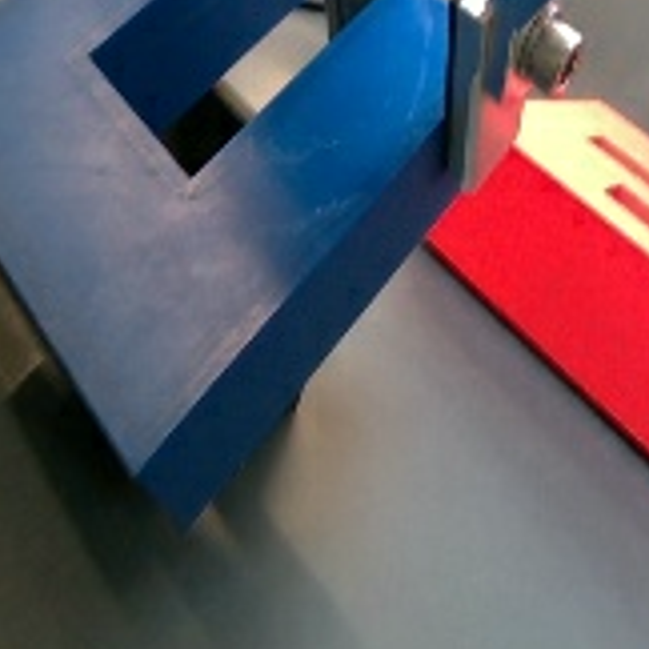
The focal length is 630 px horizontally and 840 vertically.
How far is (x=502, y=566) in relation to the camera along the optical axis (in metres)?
0.17

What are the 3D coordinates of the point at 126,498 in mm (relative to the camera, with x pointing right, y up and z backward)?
(-42, -28, -139)

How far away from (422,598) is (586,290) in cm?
13.2

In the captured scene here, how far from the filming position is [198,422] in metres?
0.16

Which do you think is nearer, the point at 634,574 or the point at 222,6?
the point at 634,574

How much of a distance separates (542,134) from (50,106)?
8.24 inches

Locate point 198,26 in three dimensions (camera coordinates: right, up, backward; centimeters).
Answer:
(-4.7, 8.3, -22.9)

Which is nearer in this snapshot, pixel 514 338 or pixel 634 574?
pixel 634 574

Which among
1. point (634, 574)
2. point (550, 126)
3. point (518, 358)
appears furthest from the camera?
point (550, 126)

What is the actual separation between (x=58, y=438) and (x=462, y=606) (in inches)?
3.92

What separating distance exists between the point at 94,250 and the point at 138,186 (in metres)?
0.02

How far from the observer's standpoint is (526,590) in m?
0.17

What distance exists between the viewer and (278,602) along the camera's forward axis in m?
0.14

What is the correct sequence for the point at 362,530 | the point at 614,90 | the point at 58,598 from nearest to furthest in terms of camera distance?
the point at 58,598 → the point at 362,530 → the point at 614,90

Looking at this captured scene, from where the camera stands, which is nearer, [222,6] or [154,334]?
[154,334]

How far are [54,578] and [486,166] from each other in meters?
0.14

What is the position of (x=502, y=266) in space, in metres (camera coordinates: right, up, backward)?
(0.076, 0.019, -0.261)

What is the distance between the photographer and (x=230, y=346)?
0.16 meters

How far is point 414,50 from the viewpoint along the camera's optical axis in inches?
7.64

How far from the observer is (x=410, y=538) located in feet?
0.54

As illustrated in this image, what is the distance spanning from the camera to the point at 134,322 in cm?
16.7

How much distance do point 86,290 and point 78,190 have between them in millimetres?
27

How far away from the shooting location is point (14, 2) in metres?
0.21
